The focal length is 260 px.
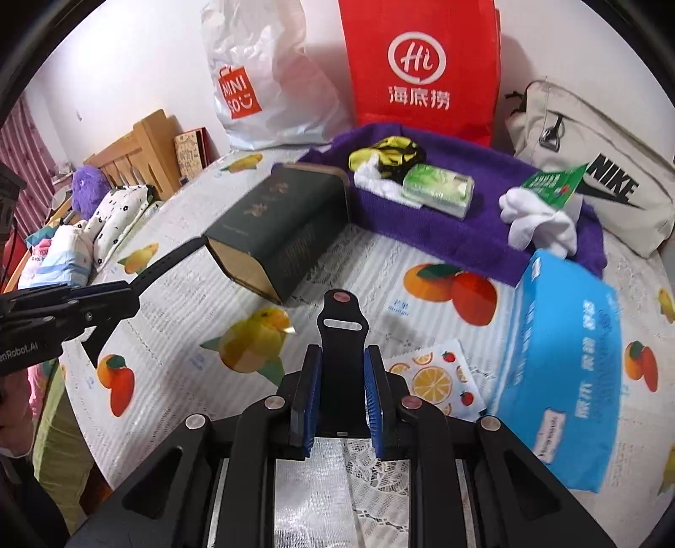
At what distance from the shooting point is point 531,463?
4.5cm

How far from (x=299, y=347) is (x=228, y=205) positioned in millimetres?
243

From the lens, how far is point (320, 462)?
0.446ft

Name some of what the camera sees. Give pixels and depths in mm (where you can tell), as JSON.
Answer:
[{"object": "green box", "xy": [278, 227], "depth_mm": 180}, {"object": "green tissue pack", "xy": [438, 190], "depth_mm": 243}, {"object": "fruit-print packet", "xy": [434, 379], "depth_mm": 157}, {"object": "purple towel", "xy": [443, 227], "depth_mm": 203}, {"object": "blue tissue box", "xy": [561, 371]}, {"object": "metal stud", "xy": [341, 297], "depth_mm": 151}]

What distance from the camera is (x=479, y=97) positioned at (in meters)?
0.249

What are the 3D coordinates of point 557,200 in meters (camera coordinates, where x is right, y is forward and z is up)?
(0.184, 0.157, 0.074)

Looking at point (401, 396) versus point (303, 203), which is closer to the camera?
point (401, 396)

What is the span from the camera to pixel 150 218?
0.348 metres

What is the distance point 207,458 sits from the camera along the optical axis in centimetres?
5.8

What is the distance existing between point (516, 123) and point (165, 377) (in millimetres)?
544

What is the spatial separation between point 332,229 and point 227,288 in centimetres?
11.5

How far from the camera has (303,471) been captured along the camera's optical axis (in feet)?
0.435

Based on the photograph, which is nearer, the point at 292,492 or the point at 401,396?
the point at 401,396

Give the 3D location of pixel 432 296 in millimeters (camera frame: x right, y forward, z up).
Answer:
(73, 203, -7)

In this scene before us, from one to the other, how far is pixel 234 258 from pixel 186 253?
1.55 inches

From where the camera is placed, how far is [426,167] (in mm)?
270

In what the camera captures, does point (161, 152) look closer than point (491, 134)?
No

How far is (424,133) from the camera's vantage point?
1.076 ft
